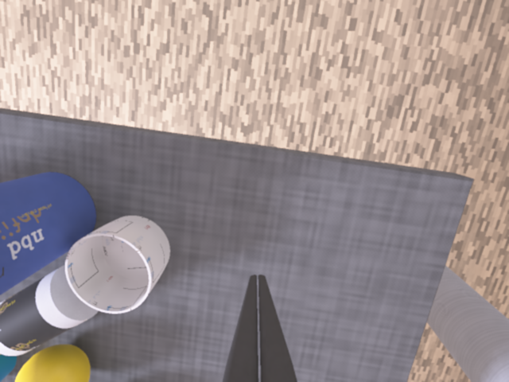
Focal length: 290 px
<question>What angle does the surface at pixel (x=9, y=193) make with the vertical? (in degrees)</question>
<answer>0 degrees.</answer>
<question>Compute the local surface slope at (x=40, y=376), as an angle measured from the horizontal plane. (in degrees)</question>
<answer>52 degrees.</answer>
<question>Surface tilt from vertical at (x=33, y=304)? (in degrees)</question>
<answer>60 degrees.</answer>
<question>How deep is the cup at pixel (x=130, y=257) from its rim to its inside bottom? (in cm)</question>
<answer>4.1 centimeters.</answer>
